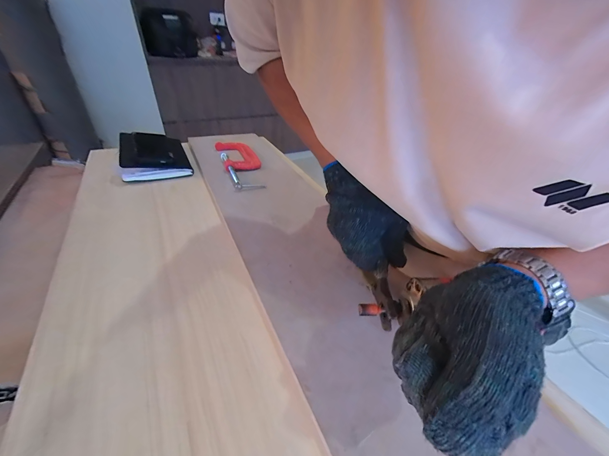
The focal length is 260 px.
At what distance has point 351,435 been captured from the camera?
0.230 meters

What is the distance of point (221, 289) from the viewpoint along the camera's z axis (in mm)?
359

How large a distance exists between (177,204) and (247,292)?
290mm

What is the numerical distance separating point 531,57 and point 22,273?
2.154 feet

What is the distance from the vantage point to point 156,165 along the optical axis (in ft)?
1.925

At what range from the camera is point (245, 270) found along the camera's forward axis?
378 mm

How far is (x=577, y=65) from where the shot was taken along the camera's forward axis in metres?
0.117

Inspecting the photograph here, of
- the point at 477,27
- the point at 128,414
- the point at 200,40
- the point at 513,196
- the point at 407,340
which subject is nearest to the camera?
the point at 477,27

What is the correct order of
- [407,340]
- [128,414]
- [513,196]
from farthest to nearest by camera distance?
[128,414] → [407,340] → [513,196]

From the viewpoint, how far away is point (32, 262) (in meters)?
0.446

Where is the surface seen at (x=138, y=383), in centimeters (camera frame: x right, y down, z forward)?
(-16.5, 15.5, 26.0)

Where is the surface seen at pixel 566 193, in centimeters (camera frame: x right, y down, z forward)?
(14.3, -1.9, 14.3)

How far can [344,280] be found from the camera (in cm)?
37.7

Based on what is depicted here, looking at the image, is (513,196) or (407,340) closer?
(513,196)

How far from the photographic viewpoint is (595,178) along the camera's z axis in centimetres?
13.1

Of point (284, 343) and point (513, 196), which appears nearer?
point (513, 196)

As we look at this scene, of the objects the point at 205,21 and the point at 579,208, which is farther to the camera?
the point at 205,21

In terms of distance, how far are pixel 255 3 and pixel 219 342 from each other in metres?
0.341

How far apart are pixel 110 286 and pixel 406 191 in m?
0.386

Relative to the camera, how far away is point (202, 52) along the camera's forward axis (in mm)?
1999

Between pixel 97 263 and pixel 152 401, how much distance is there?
24.0 cm

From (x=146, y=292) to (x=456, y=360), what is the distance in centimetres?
35.7

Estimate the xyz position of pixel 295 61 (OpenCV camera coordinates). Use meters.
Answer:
(-0.009, -0.152, 0.240)
